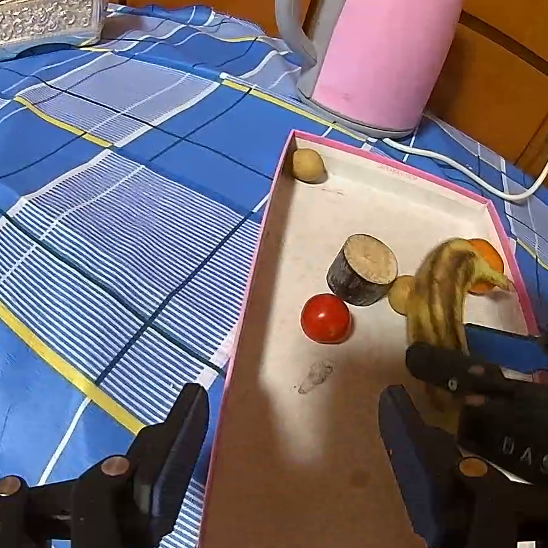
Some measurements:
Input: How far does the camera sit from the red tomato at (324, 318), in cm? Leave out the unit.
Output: 19.2
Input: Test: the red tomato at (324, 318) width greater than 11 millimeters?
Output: Yes.
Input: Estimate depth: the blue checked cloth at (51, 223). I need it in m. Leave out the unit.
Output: 0.205
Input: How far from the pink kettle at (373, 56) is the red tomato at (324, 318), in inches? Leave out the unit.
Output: 10.4
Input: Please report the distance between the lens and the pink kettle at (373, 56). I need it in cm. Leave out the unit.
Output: 30.3
